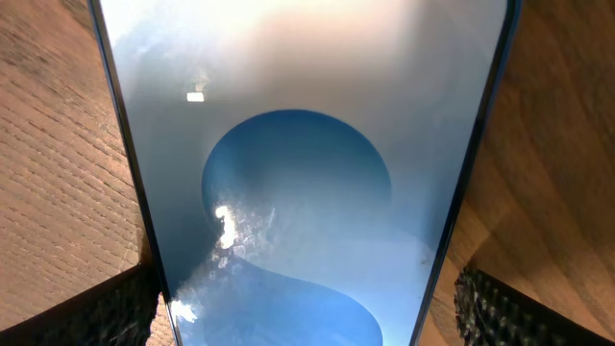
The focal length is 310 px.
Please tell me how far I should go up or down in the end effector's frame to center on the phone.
Approximately 5.5 cm up.

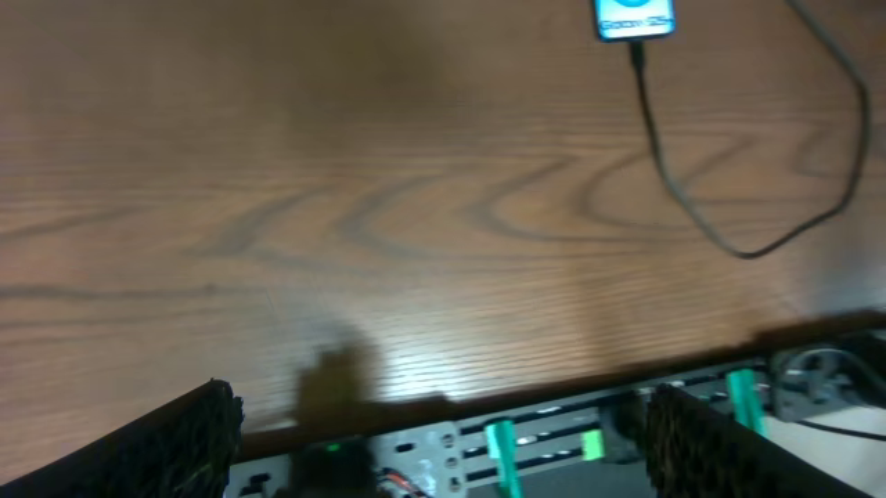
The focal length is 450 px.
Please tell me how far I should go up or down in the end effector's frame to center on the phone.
Approximately 7.9 cm up.

